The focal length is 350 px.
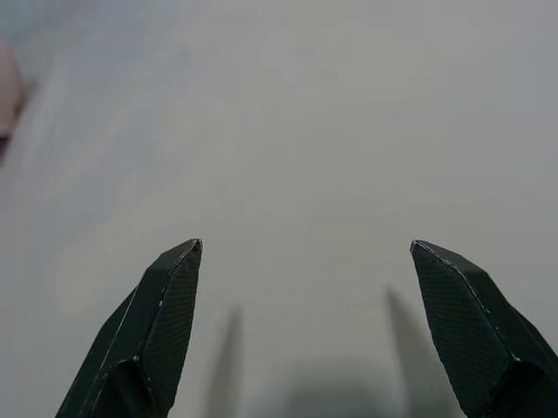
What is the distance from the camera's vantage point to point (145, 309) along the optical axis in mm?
73

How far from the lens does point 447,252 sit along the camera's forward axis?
9.7cm

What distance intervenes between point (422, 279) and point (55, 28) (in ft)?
3.54

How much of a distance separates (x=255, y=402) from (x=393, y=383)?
2.22 inches

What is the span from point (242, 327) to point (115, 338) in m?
0.11

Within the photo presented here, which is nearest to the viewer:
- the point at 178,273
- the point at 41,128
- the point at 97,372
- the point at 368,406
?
the point at 97,372

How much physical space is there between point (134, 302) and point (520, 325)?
0.08 m

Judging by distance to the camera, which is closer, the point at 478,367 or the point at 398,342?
the point at 478,367

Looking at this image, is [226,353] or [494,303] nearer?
[494,303]

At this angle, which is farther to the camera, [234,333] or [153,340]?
[234,333]

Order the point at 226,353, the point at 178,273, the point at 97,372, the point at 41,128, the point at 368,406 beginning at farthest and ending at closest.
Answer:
the point at 41,128 > the point at 226,353 > the point at 368,406 > the point at 178,273 > the point at 97,372

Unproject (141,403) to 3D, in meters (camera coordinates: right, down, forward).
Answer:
(-0.026, 0.038, 0.068)

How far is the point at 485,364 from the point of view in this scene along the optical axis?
0.07 metres

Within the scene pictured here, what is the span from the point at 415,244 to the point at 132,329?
0.277ft

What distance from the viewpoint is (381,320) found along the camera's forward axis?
14.5 cm

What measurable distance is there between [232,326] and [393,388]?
3.05 inches

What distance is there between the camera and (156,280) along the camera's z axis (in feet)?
0.26

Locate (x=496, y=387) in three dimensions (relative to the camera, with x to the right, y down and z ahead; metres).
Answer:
(0.042, 0.035, 0.068)

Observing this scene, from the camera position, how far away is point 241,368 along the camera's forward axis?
158mm

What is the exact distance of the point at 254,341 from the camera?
16.2cm

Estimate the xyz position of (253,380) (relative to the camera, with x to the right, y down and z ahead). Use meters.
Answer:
(-0.011, 0.075, 0.152)

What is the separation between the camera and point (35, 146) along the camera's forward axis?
0.44 meters

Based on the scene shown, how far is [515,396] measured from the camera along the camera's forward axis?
67 millimetres
